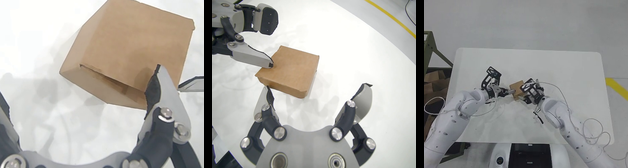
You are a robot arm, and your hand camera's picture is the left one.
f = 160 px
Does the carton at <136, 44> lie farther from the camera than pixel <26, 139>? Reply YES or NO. NO
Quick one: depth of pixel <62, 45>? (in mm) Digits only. 204
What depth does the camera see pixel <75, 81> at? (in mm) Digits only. 193
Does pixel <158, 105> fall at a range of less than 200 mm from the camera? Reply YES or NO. YES
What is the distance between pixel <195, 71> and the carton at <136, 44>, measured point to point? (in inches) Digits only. 8.8
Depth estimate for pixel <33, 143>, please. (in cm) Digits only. 18.5
